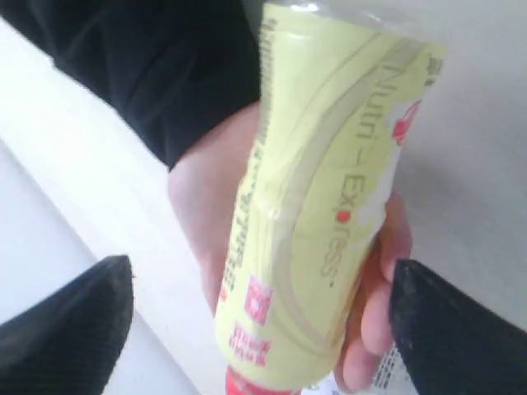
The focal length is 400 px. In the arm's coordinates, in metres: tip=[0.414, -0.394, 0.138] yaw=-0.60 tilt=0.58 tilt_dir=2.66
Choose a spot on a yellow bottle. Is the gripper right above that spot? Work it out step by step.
Yellow bottle: pixel (320, 214)
Going straight down, the gripper lands at: (312, 240)
Error right in the image ~ 0.002 m
Error up in the image ~ 0.010 m
Image right, in the arm's axes = (cos(yaw), sin(yaw)) = (cos(-0.60), sin(-0.60)) = (0.825, -0.565)
Image up, in the arm's axes = (-sin(yaw), cos(yaw)) = (0.565, 0.825)
Move = error right * image right + error up * image up = 0.002 * (0.825, -0.565) + 0.010 * (0.565, 0.825) = (0.007, 0.007) m
Goal = tip + move = (0.414, -0.394) + (0.007, 0.007) = (0.421, -0.387) m
Length of the move = sqrt(0.007**2 + 0.007**2) = 0.010 m
Lined up (within 0.02 m)? 0.010 < 0.02, so yes
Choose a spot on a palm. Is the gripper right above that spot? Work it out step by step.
Palm: pixel (206, 206)
Going straight down, the gripper lands at: (312, 240)
Error right in the image ~ -0.071 m
Error up in the image ~ -0.020 m (measured parallel to the ground, though from here the point appears above the landing spot)
Image right, in the arm's axes = (cos(yaw), sin(yaw)) = (cos(-0.60), sin(-0.60)) = (0.825, -0.565)
Image up, in the arm's axes = (-sin(yaw), cos(yaw)) = (0.565, 0.825)
Move = error right * image right + error up * image up = -0.071 * (0.825, -0.565) + (-0.020) * (0.565, 0.825) = (-0.070, 0.024) m
Goal = tip + move = (0.414, -0.394) + (-0.070, 0.024) = (0.344, -0.370) m
Length of the move = sqrt((-0.070)**2 + 0.024**2) = 0.074 m
Lined up (within 0.02 m)? 0.074 >= 0.02, so no
